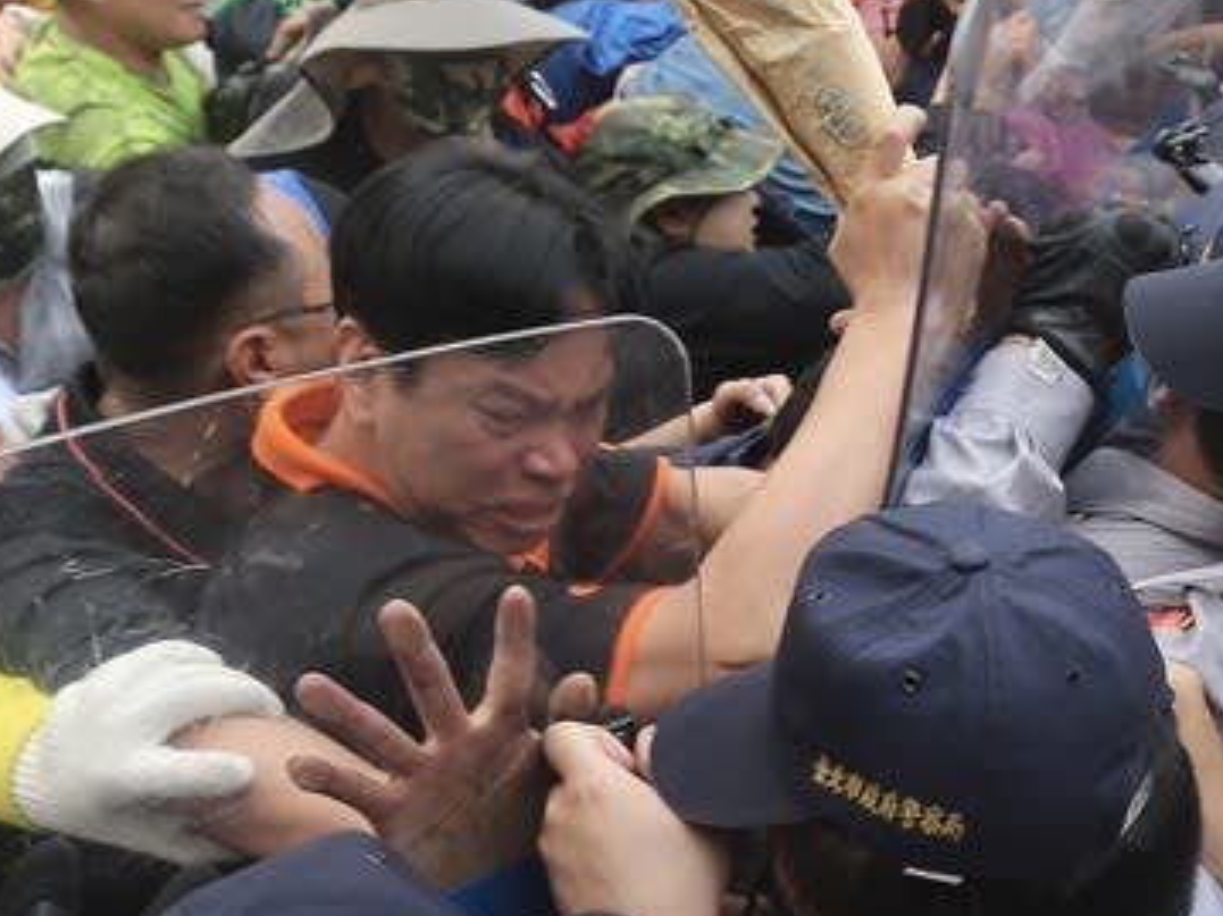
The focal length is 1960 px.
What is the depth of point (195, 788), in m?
1.05
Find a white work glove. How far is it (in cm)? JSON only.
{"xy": [134, 754], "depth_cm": 104.0}
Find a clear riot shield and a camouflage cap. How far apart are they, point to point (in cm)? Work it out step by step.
Clear riot shield: pixel (1085, 80), depth ≈ 187.1 cm
Camouflage cap: pixel (669, 154), depth ≈ 226.4 cm
Gap in the image plane ≈ 43.9 cm
Depth gap = 226.4 − 187.1 = 39.3 cm
Total distance = √(gap in the image plane² + depth gap²) = √(43.9² + 39.3²) = 58.9 cm
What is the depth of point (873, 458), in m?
1.51
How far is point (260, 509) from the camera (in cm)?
116.9
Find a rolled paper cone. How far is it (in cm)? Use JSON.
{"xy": [781, 22], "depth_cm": 167.5}
